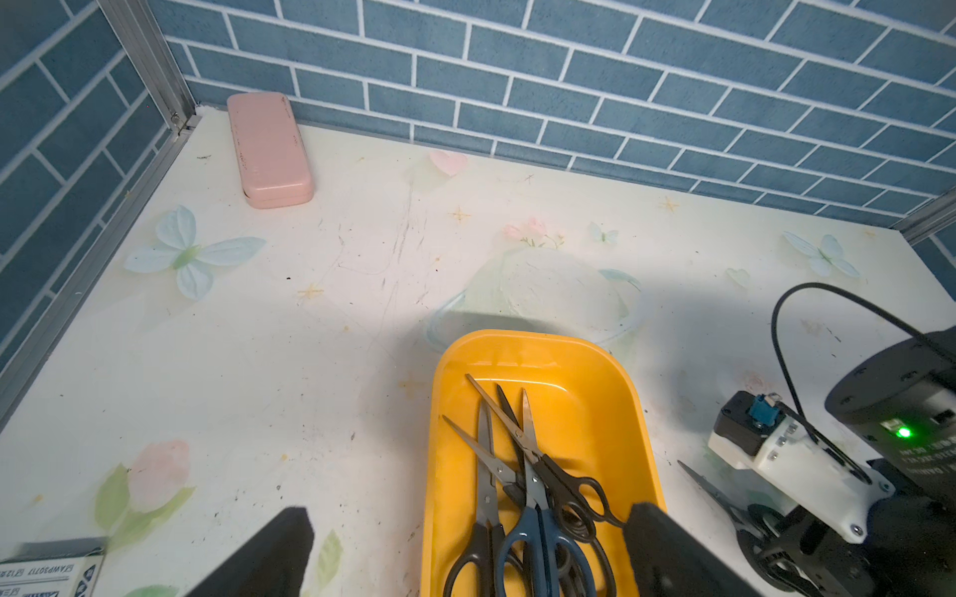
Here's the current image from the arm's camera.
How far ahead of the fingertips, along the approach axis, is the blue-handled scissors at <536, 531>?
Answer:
85 millimetres
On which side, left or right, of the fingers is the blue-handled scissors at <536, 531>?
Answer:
right
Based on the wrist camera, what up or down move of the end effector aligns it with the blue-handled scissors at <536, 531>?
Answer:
down 146 millimetres
